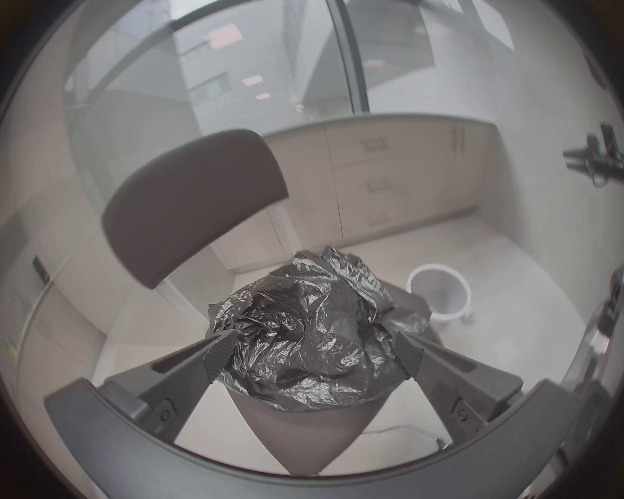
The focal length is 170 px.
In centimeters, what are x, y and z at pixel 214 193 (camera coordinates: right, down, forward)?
(-19.0, -11.2, 29.4)

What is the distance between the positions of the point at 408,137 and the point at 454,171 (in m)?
0.45

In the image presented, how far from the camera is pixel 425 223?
3.720 feet

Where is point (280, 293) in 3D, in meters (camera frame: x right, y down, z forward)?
(-0.055, 0.075, 0.288)

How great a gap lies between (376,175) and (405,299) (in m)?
0.74

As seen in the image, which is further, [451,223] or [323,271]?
[451,223]

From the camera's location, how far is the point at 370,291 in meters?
0.30

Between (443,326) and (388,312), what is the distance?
1.994 feet

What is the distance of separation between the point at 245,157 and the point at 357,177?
65.1cm

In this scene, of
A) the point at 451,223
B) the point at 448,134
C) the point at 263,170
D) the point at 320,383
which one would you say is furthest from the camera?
the point at 451,223

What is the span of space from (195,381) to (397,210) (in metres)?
1.12

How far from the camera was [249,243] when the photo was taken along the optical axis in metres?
0.96

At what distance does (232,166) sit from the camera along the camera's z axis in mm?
303

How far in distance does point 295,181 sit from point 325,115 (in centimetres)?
73.1

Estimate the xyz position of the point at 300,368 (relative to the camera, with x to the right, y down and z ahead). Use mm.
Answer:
(-15, 154, 192)

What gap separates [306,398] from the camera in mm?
168

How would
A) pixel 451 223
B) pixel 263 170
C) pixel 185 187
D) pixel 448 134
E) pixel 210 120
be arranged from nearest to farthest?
pixel 185 187 → pixel 263 170 → pixel 448 134 → pixel 210 120 → pixel 451 223

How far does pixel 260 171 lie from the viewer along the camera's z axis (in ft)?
1.13

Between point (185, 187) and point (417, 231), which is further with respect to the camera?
point (417, 231)

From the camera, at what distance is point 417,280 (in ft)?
1.94

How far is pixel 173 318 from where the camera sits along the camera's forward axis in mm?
586

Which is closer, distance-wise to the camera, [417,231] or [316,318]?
[316,318]

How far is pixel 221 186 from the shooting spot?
299 mm
